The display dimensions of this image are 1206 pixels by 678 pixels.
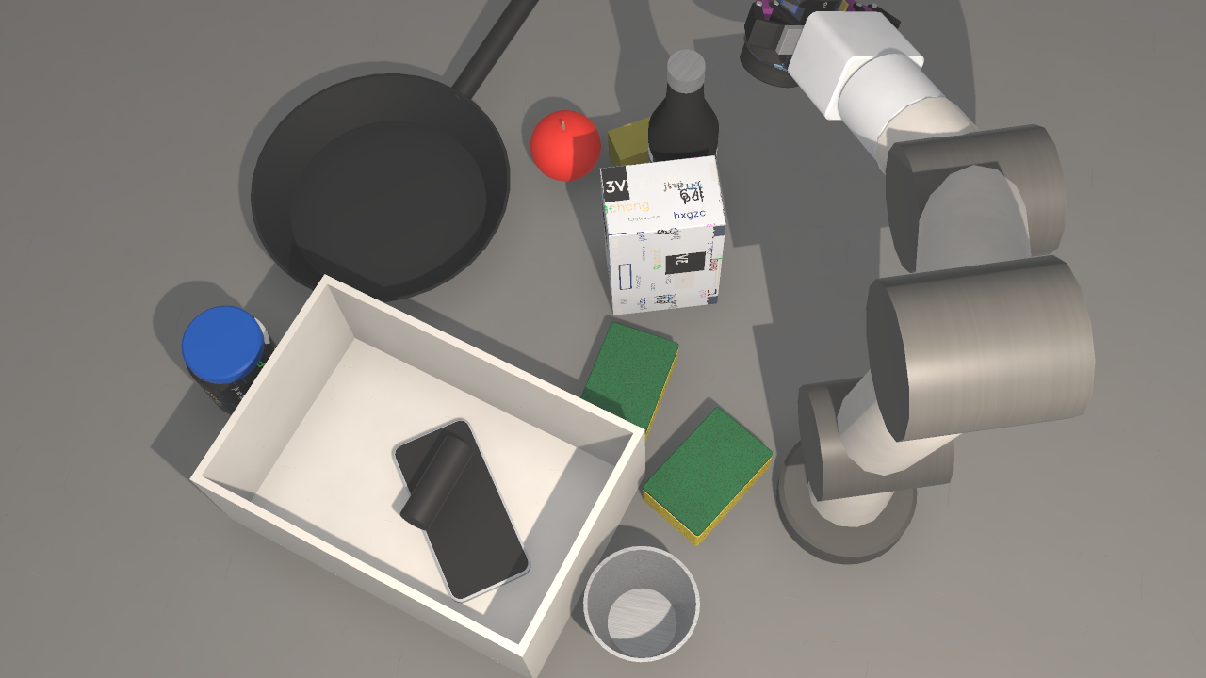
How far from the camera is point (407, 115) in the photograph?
133.2cm

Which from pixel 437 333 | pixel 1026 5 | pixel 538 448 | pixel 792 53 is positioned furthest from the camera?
pixel 1026 5

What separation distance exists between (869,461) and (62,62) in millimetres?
919

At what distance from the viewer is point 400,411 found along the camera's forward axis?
122.2 centimetres

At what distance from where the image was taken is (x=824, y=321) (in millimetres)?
1246

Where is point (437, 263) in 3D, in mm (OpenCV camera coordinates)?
(-154, -70, 1276)

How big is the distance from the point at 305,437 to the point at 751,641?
426 mm

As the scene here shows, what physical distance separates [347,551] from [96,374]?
293mm

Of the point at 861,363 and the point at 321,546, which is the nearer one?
the point at 321,546

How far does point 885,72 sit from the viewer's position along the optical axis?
96.6cm

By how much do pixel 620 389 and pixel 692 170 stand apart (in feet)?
0.67

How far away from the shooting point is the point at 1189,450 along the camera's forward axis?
46.78 inches

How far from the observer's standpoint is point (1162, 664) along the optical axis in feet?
3.67

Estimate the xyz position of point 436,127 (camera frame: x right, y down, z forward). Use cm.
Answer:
(-16.1, -20.5, 133.1)

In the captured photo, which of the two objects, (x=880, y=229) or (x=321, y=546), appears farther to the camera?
(x=880, y=229)

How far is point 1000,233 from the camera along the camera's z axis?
2.594 feet

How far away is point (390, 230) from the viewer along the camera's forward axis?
129.1cm

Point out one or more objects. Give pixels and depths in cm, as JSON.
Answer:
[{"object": "pan", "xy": [387, 178], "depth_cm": 131.2}, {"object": "phone", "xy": [466, 518], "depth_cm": 117.4}]
